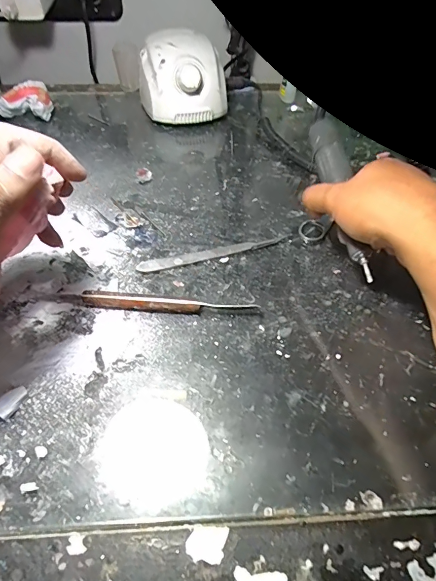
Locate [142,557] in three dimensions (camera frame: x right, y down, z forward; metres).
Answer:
(-0.037, 0.132, 0.189)

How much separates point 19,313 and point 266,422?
0.195 metres

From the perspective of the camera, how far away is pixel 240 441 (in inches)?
8.99

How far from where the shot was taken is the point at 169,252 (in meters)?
0.334

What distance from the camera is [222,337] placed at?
27.7cm

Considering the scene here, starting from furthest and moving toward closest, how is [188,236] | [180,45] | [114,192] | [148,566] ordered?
[180,45] → [114,192] → [188,236] → [148,566]

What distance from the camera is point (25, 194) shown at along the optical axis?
18.8 cm

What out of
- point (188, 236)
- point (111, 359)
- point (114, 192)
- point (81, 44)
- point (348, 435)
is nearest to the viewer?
point (348, 435)

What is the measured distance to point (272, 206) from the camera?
0.382 m

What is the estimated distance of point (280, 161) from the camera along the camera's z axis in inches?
17.34

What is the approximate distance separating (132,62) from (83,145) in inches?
5.32

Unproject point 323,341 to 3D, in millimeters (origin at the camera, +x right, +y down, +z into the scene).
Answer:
(76, 36, 277)

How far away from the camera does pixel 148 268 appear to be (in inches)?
12.56

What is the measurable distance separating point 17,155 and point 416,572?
0.285 meters

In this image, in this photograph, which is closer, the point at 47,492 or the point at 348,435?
the point at 47,492

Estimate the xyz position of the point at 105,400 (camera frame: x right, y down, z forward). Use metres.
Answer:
(-0.071, 0.069, 0.241)

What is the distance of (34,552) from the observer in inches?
7.50

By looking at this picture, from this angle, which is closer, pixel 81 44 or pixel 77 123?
pixel 77 123

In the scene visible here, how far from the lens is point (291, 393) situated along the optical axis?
0.819ft

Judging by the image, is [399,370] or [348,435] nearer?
[348,435]

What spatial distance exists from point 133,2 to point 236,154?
1.001 ft

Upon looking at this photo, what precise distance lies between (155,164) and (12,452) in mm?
317

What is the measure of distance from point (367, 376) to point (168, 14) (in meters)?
0.651
